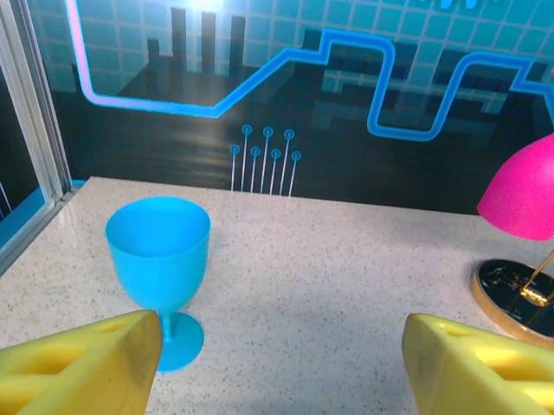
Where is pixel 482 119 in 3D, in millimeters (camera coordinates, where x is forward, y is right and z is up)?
(575, 354, 151)

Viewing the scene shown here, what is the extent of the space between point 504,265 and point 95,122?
711 millimetres

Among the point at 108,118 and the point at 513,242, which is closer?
the point at 108,118

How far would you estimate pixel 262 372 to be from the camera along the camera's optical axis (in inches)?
14.11

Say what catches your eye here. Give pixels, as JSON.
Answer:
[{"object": "blue goblet", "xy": [158, 255]}]

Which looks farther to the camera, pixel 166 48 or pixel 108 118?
pixel 108 118

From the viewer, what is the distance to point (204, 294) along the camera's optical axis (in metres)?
0.435

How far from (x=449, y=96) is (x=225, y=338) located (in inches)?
20.02

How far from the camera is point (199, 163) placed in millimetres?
617

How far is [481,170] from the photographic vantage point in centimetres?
63.1

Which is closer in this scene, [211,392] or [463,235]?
[211,392]

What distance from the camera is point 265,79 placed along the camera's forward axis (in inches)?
21.08

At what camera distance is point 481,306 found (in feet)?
1.548

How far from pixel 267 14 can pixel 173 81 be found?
178 millimetres

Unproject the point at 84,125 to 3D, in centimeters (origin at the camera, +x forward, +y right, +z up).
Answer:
(57.7, -33.2, 14.0)

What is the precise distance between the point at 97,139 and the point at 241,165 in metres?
0.258

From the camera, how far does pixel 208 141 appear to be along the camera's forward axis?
594 millimetres

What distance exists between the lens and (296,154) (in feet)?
1.996
